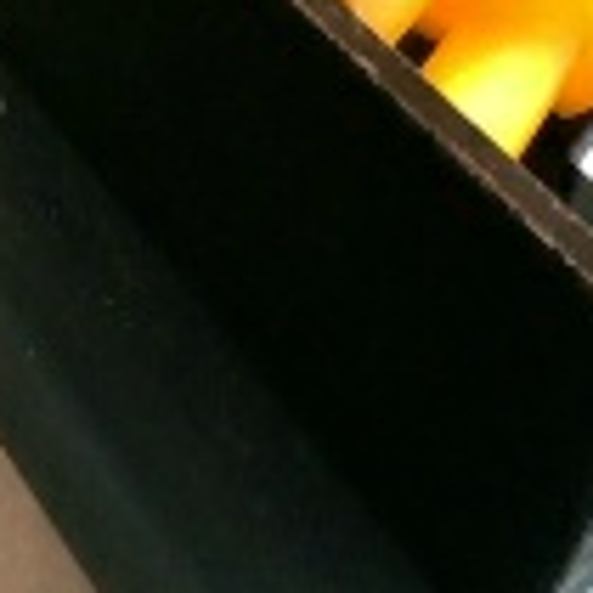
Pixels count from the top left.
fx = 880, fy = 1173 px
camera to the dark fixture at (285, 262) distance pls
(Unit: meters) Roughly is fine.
I'd estimate 0.11 m.
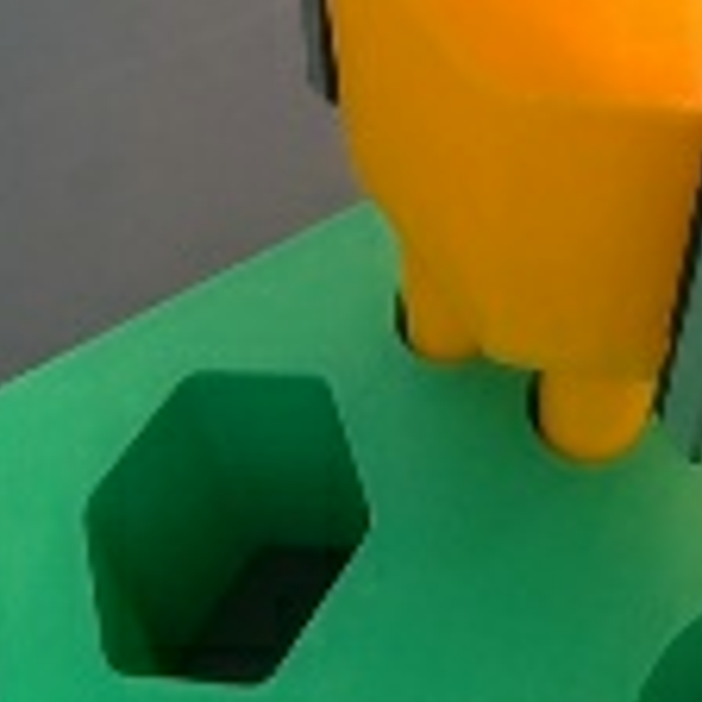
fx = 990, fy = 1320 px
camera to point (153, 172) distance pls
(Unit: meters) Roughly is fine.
I'd estimate 0.31 m.
